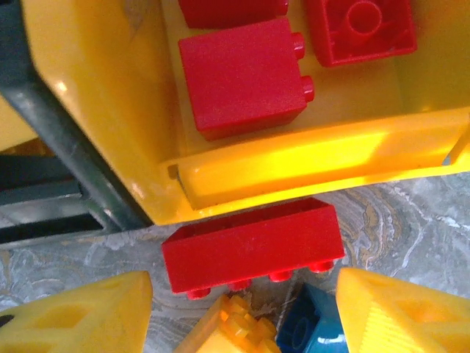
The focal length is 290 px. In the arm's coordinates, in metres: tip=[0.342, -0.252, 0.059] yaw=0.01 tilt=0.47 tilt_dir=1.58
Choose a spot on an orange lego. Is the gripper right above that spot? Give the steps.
Orange lego: pixel (228, 331)
Spot straight below the gripper: (242, 276)
Offset right in the image ~ -0.005 m
Offset up in the image ~ -0.022 m
Image right, in the arm's axes = (cos(yaw), sin(yaw)) = (cos(0.01), sin(0.01)) = (1.000, 0.010)
Image up, in the arm's axes = (-sin(yaw), cos(yaw)) = (-0.010, 1.000)
Move = offset right * image right + offset up * image up = -0.005 * (1.000, 0.010) + (-0.022) * (-0.010, 1.000) = (-0.005, -0.022) m
New position = tip + move = (0.342, -0.252) + (-0.005, -0.022) = (0.337, -0.274) m
Length of the move = sqrt((-0.005)**2 + (-0.022)**2) = 0.023 m
Lined up (within 0.02 m)? 0.023 >= 0.02, so no
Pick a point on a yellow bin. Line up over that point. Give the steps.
Yellow bin: pixel (110, 88)
Spot straight below the gripper: (242, 276)
Offset right in the image ~ -0.028 m
Offset up in the image ~ 0.053 m
Image right, in the arm's axes = (cos(yaw), sin(yaw)) = (cos(0.01), sin(0.01)) = (1.000, 0.010)
Image up, in the arm's axes = (-sin(yaw), cos(yaw)) = (-0.010, 1.000)
Move = offset right * image right + offset up * image up = -0.028 * (1.000, 0.010) + 0.053 * (-0.010, 1.000) = (-0.029, 0.053) m
New position = tip + move = (0.342, -0.252) + (-0.029, 0.053) = (0.313, -0.199) m
Length of the move = sqrt((-0.029)**2 + 0.053**2) = 0.060 m
Lined up already (within 0.02 m)? 0.060 >= 0.02, so no
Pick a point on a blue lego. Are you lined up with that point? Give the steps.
Blue lego: pixel (312, 331)
Spot straight below the gripper: (242, 276)
Offset right in the image ~ 0.026 m
Offset up in the image ~ -0.022 m
Image right, in the arm's axes = (cos(yaw), sin(yaw)) = (cos(0.01), sin(0.01)) = (1.000, 0.010)
Image up, in the arm's axes = (-sin(yaw), cos(yaw)) = (-0.010, 1.000)
Move = offset right * image right + offset up * image up = 0.026 * (1.000, 0.010) + (-0.022) * (-0.010, 1.000) = (0.026, -0.022) m
New position = tip + move = (0.342, -0.252) + (0.026, -0.022) = (0.368, -0.274) m
Length of the move = sqrt(0.026**2 + (-0.022)**2) = 0.034 m
Lined up (within 0.02 m)? 0.034 >= 0.02, so no
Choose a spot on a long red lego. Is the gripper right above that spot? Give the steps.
Long red lego: pixel (253, 246)
Spot straight below the gripper: (242, 276)
Offset right in the image ~ 0.004 m
Offset up in the image ~ 0.010 m
Image right, in the arm's axes = (cos(yaw), sin(yaw)) = (cos(0.01), sin(0.01)) = (1.000, 0.010)
Image up, in the arm's axes = (-sin(yaw), cos(yaw)) = (-0.010, 1.000)
Move = offset right * image right + offset up * image up = 0.004 * (1.000, 0.010) + 0.010 * (-0.010, 1.000) = (0.004, 0.010) m
New position = tip + move = (0.342, -0.252) + (0.004, 0.010) = (0.346, -0.242) m
Length of the move = sqrt(0.004**2 + 0.010**2) = 0.011 m
Lined up (within 0.02 m)? 0.011 < 0.02, so yes
